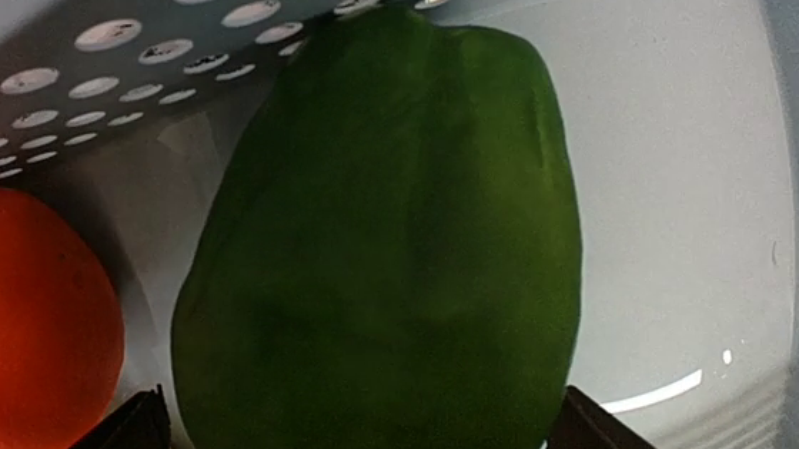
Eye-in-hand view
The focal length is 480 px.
Operator: To swap the places of the green melon and the orange at column 4, row 322, which way in the image must the orange at column 4, row 322 move, left or right?
(A) right
(B) left
Robot: A
Operator: In this photo, which edge of the orange at column 4, row 322 faces toward the green melon: right or left?
(A) left
(B) right
Robot: B
